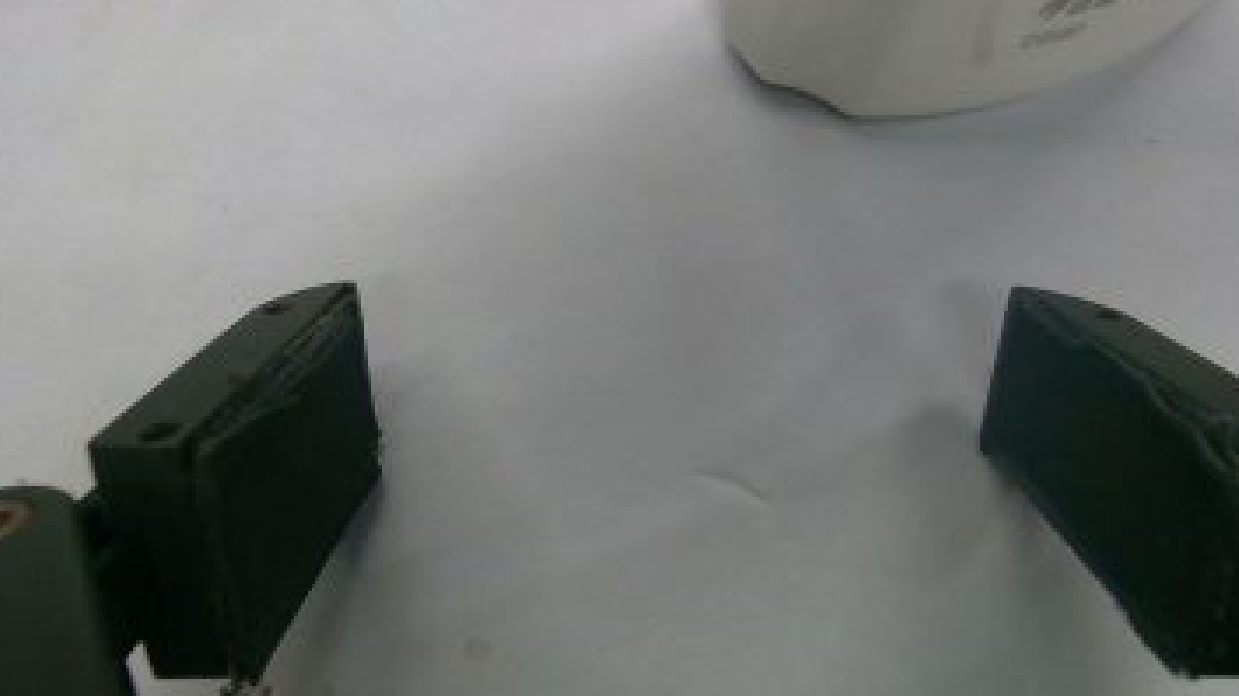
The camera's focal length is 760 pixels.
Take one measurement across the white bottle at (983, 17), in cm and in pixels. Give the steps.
True size ≈ 7.7 cm
Edge pixels: (726, 17), (1184, 17)
Apparent size = 1184 - 726 = 458 px
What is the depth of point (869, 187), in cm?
12.1
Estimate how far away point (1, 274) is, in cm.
11.3
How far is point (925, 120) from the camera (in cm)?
12.6
